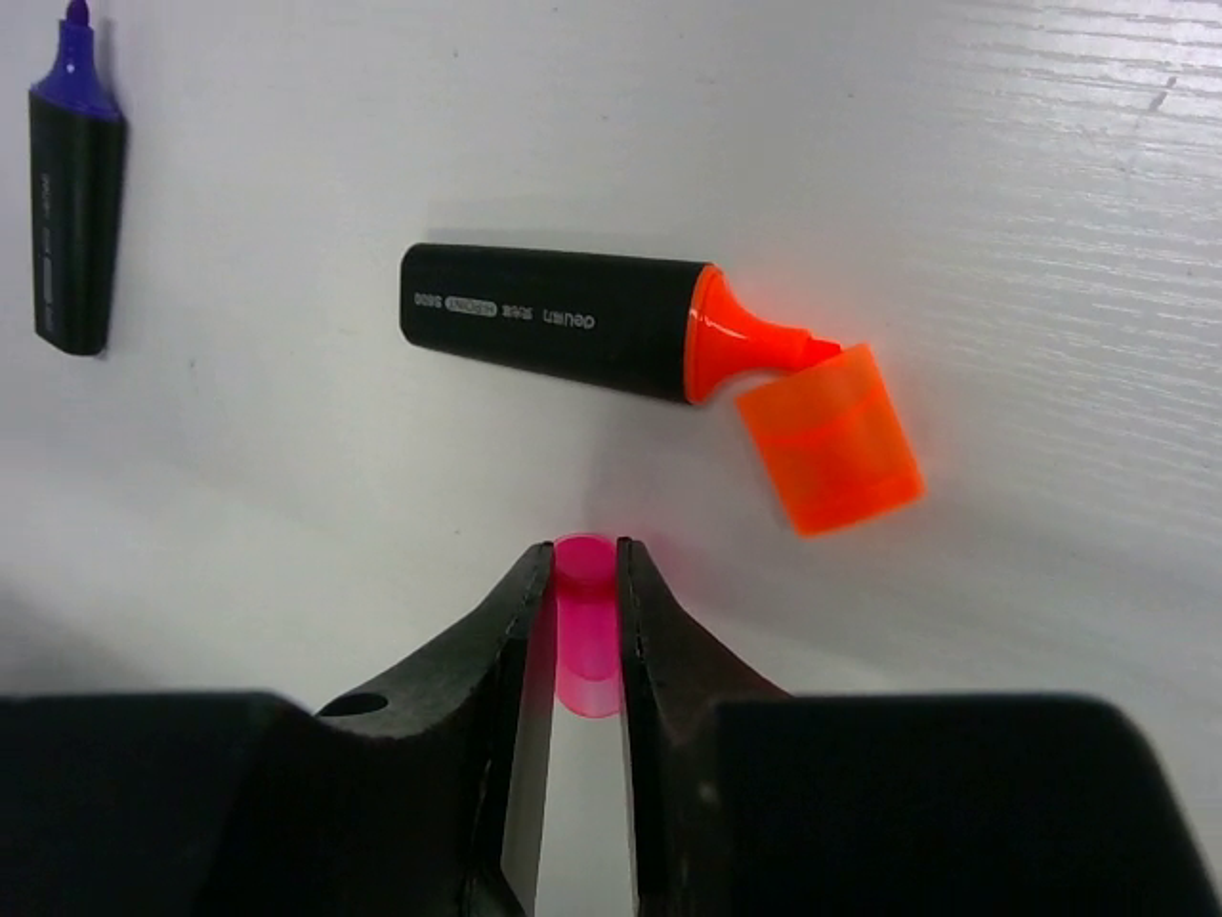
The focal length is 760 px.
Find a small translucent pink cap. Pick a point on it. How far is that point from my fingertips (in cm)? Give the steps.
Where the fingertips would meet: pixel (588, 561), depth ≈ 14.9 cm
Small translucent pink cap: pixel (587, 610), depth ≈ 15.1 cm
Forward = object depth - fingertip depth = 15.1 - 14.9 = 0.2 cm
Right of the fingertips ≈ 0.0 cm
Down from the fingertips ≈ 1.0 cm
Straight-line distance = √(forward² + right² + down²) = √(0.2² + 0.0² + 1.0²) = 1.0 cm
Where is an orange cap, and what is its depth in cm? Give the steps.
Position in the image: (825, 430)
Edge pixels: (801, 373), (864, 519)
Size in the image = √((864 - 801)² + (519 - 373)²) = 159 px
Physical size ≈ 3.0 cm
Depth = focal length · physical size / size in the image = 760 · 3.0 / 159 = 14.3 cm
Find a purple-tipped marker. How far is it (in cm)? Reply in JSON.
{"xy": [79, 128], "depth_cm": 20.3}
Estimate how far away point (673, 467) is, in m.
0.17
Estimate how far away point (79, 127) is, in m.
0.20
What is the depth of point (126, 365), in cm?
23.7
